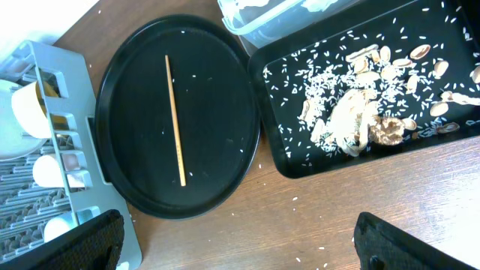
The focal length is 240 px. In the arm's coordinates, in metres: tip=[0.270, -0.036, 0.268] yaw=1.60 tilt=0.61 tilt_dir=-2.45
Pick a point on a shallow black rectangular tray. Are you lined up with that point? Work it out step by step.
Shallow black rectangular tray: pixel (367, 19)
Where the gripper would land if lowered vertically: (314, 166)
Error right in the image ≈ 0.071 m
Error up in the image ≈ 0.197 m
Image right, in the arm's axes = (cos(yaw), sin(yaw)) = (cos(1.60), sin(1.60)) = (-0.029, 1.000)
Image up, in the arm's axes = (-sin(yaw), cos(yaw)) = (-1.000, -0.029)
Move = error right × image right + error up × image up = 0.071 × (-0.029, 1.000) + 0.197 × (-1.000, -0.029) = (-0.199, 0.065) m
Goal = tip + move = (0.270, -0.036) + (-0.199, 0.065) = (0.071, 0.029) m
Length of the move = √((-0.199)² + 0.065²) = 0.209 m
Lined up (within 0.02 m)? 0.209 ≥ 0.02, so no
